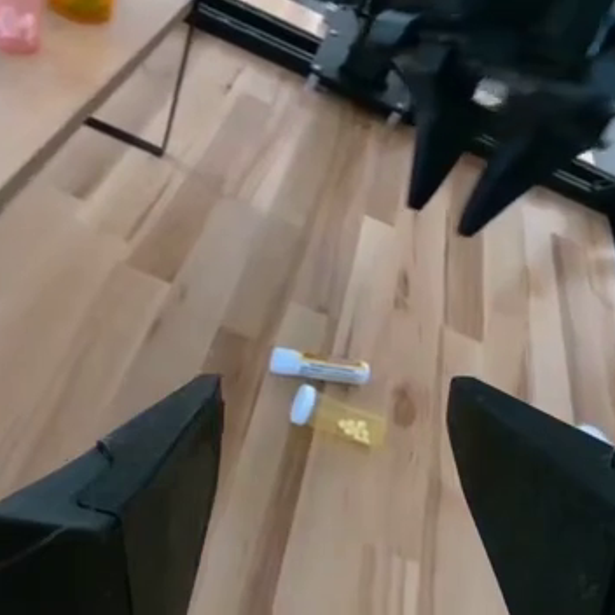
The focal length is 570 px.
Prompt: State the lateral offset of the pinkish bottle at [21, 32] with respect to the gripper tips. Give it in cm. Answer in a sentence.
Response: Taken left-right from the claw, the pinkish bottle at [21, 32] is located 15 centimetres to the left.

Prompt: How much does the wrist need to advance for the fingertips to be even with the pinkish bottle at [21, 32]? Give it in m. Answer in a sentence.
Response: The gripper's remaining advance to be level with the pinkish bottle at [21, 32] is 0.23 metres.

